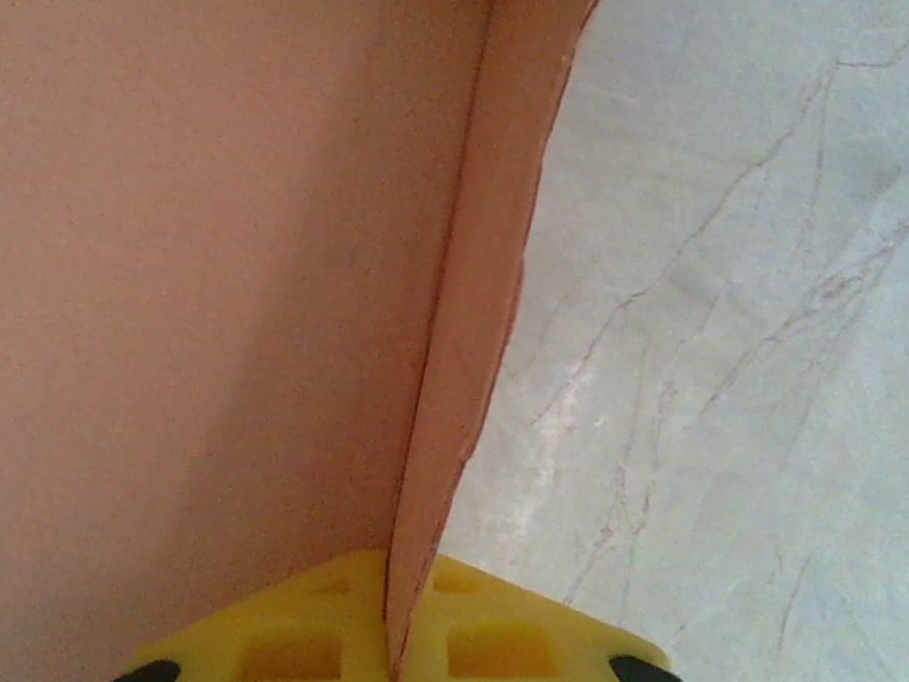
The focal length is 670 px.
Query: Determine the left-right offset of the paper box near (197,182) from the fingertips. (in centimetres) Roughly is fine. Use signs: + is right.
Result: -3
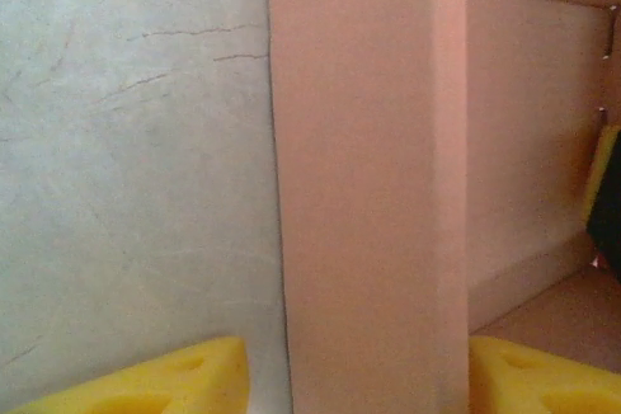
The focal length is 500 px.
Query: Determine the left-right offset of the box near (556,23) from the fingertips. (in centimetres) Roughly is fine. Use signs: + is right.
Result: 6
